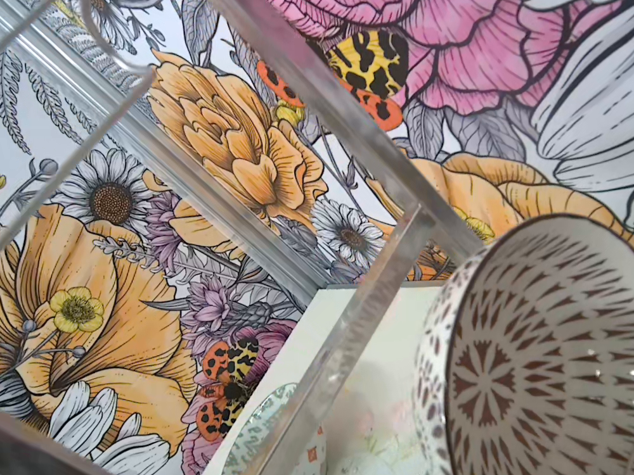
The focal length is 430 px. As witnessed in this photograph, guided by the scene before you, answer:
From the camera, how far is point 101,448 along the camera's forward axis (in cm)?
55.7

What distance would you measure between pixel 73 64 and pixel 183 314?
0.339 m

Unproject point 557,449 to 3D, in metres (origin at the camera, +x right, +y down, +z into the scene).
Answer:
(0.098, 0.081, 0.164)

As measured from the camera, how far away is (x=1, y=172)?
549 mm

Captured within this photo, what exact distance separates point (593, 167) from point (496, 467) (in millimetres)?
175

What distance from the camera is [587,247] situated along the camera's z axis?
15.5 cm

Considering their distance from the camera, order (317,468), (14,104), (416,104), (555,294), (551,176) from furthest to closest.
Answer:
(14,104)
(317,468)
(416,104)
(551,176)
(555,294)

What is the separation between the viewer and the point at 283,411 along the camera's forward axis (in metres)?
0.161

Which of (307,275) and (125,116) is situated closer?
(125,116)

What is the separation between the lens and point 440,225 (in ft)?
0.639

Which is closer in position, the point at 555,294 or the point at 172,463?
the point at 555,294

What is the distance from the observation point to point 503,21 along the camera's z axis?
8.63 inches

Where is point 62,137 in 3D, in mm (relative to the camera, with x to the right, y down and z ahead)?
(-338, -121, 583)

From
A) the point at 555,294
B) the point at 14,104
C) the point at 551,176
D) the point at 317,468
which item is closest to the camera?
the point at 555,294

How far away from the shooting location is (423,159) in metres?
0.333

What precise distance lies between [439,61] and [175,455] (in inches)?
23.13

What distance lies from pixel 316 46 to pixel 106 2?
259mm

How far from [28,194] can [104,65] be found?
0.182 metres

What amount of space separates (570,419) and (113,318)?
1.859 feet

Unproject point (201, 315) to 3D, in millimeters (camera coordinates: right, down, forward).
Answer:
(-173, 114, 634)

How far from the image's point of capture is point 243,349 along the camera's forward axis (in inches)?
25.81

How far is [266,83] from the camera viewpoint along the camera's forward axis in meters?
0.385
